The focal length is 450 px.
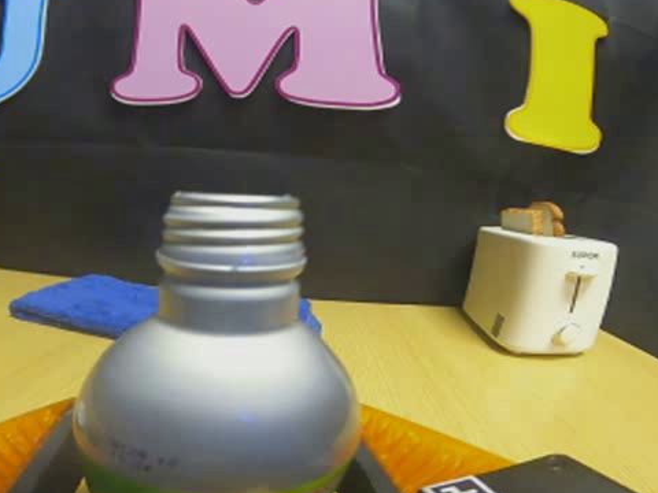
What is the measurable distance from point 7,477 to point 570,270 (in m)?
0.510

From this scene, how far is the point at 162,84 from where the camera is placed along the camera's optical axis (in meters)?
0.512

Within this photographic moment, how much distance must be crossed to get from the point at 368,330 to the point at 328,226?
6.77 inches

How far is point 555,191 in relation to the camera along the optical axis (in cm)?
61.1

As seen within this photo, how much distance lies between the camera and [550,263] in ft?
1.435

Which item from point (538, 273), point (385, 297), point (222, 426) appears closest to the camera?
point (222, 426)

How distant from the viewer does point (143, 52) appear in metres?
0.494

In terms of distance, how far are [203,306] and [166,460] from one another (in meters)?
0.041

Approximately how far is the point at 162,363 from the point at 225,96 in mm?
518

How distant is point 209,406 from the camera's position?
0.275 feet

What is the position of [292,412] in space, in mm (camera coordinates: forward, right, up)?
(91, -6, -42)

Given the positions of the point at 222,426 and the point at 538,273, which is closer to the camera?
the point at 222,426

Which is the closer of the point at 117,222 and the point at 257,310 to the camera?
the point at 257,310

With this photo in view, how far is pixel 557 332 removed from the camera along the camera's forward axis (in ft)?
1.475

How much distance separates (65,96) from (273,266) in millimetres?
589

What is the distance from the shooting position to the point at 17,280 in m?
0.536

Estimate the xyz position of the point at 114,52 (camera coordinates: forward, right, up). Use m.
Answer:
(0.487, -0.278, 0.312)

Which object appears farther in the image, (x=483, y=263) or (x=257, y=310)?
(x=483, y=263)

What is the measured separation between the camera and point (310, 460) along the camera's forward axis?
9.1 centimetres

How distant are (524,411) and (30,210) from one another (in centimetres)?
71.2

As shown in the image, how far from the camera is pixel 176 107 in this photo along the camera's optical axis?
20.67 inches

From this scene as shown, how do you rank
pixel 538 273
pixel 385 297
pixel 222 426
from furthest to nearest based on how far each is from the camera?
pixel 385 297 > pixel 538 273 > pixel 222 426

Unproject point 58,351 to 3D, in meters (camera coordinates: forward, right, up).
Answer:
(0.354, -0.262, -0.122)
